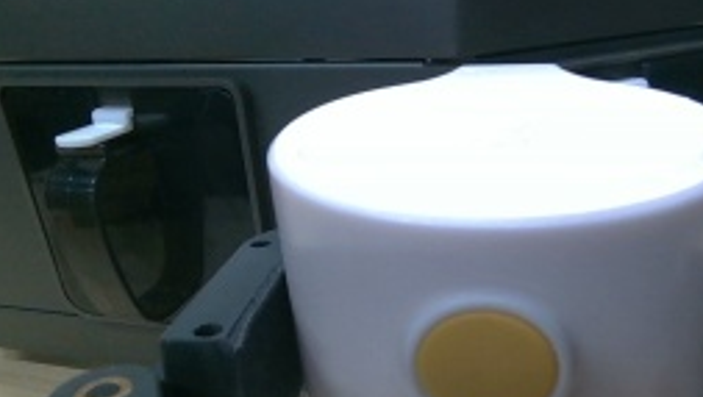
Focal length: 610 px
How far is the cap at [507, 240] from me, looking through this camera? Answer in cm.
around 5.7 cm

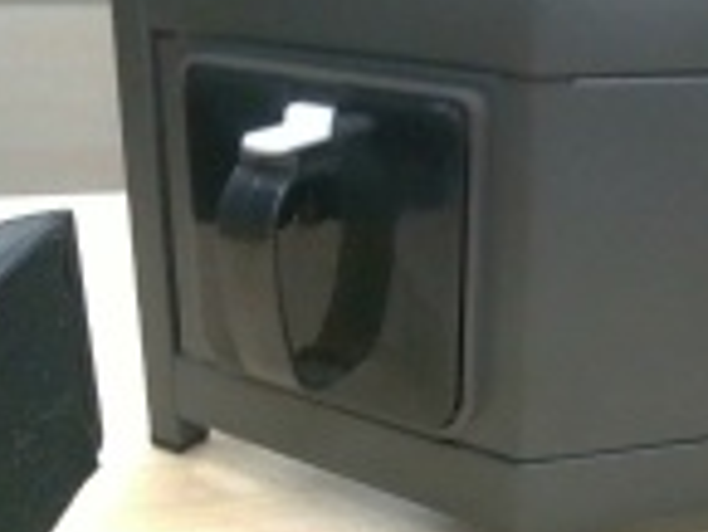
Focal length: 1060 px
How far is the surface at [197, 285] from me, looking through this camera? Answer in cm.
around 27.8 cm

